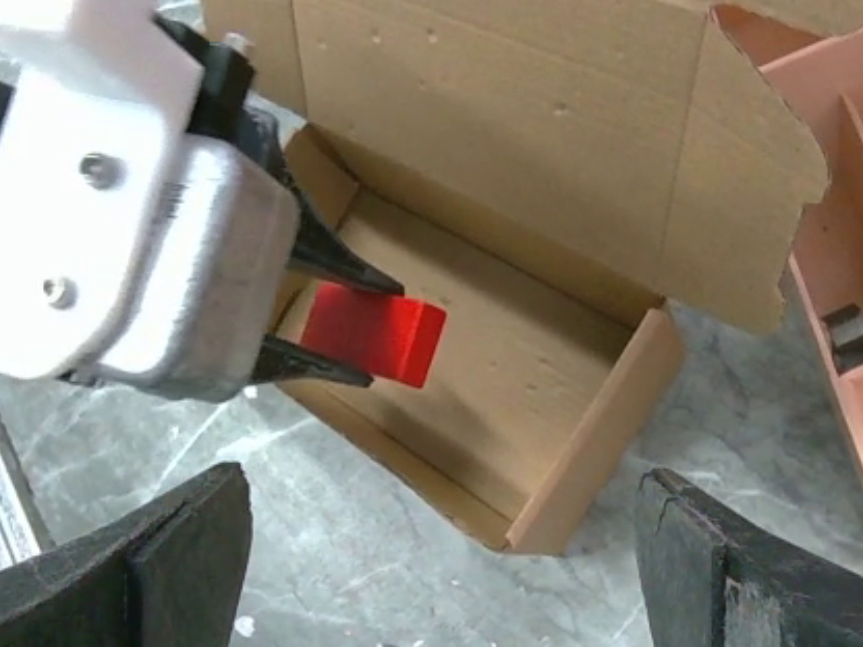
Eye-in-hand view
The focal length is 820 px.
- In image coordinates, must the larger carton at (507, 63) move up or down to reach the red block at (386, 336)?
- Down.
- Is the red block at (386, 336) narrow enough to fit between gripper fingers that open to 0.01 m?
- Nope.
